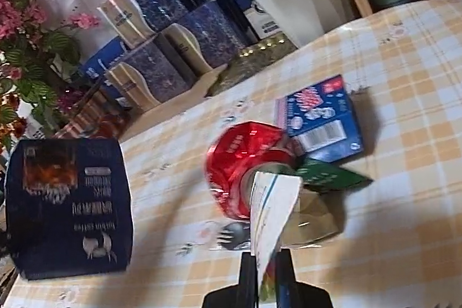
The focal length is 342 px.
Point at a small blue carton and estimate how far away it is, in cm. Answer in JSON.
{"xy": [318, 123], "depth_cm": 30.7}
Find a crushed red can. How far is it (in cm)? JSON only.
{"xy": [246, 162], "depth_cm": 29.9}
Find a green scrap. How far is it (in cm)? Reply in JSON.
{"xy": [330, 176], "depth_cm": 26.7}
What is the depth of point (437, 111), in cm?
28.9
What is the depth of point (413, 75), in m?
0.35
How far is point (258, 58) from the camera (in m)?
0.73
